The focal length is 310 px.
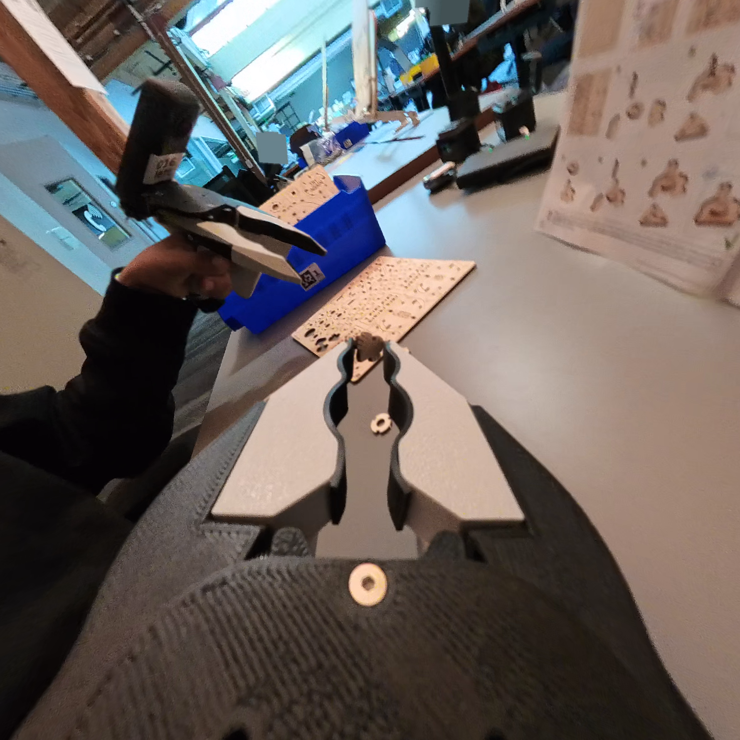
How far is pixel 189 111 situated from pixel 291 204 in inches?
13.78

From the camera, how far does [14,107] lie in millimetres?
3584

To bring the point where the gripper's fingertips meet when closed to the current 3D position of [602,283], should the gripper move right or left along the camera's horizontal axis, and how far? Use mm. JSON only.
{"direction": "right", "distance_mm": 171}

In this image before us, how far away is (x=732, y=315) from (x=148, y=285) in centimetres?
45.0

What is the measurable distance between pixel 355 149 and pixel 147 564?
1793mm

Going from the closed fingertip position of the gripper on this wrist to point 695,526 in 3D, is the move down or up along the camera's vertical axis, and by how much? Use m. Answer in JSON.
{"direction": "down", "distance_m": 0.076}

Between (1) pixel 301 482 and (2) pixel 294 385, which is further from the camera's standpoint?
(2) pixel 294 385

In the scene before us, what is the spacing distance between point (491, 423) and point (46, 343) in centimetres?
463.1

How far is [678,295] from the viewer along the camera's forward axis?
0.629 ft

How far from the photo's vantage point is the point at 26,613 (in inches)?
8.06

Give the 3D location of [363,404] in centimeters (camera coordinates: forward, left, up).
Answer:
(27.1, 0.6, -3.0)

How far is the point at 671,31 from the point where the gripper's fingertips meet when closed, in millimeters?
244

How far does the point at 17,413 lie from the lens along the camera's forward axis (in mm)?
322

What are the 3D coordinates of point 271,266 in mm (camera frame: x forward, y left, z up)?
(284, 90, 95)

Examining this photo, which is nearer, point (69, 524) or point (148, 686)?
point (148, 686)

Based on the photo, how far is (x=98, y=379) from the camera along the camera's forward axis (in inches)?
13.37

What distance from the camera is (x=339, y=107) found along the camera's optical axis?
4.799 m

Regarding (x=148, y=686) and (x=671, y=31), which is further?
(x=671, y=31)

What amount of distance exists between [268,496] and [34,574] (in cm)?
29.3

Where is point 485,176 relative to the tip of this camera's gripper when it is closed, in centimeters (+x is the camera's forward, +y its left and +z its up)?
(29.1, -16.5, 26.2)

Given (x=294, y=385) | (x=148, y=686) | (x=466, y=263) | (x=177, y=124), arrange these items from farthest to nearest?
1. (x=466, y=263)
2. (x=177, y=124)
3. (x=294, y=385)
4. (x=148, y=686)

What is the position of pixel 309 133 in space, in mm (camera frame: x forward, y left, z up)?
(2199, 430, 1672)

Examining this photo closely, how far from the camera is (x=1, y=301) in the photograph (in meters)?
3.007

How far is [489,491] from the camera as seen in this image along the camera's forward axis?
0.069m

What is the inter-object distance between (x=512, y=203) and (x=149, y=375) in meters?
0.479

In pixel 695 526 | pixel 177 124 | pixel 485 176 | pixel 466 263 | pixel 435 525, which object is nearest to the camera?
pixel 435 525

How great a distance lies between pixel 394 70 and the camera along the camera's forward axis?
4.295m
